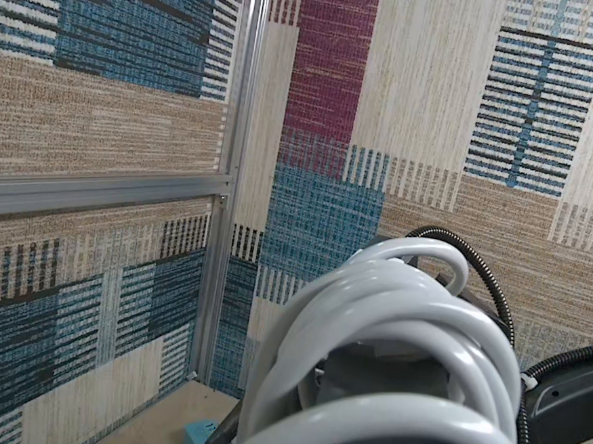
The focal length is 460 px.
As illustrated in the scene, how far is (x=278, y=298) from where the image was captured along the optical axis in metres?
0.88

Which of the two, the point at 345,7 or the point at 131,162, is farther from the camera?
the point at 345,7

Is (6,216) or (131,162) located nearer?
(6,216)

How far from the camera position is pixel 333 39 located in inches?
30.61

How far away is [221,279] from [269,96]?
335mm

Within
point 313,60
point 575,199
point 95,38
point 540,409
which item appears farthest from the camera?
point 313,60

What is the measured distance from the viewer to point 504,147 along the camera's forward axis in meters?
0.68

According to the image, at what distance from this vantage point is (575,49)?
0.62m

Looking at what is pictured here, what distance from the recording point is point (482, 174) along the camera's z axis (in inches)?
27.50

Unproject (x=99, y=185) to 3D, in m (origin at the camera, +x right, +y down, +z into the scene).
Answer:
(-0.234, -0.039, 0.631)

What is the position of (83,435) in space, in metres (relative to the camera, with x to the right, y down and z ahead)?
(-0.307, 0.302, 0.737)

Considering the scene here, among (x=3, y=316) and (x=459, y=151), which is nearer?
(x=3, y=316)

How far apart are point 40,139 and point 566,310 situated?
29.35 inches

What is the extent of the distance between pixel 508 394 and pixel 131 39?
2.104ft

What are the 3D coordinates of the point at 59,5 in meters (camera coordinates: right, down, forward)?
(-0.235, -0.208, 0.546)

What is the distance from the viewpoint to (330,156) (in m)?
0.80

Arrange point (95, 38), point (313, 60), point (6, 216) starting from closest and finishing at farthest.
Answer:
point (6, 216)
point (95, 38)
point (313, 60)

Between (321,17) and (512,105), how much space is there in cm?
34.0

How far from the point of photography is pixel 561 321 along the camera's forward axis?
67.2 centimetres

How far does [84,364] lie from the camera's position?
70.5 cm

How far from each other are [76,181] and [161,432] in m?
0.41

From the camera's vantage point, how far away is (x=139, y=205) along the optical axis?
0.73 metres

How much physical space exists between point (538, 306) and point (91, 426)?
0.72 meters
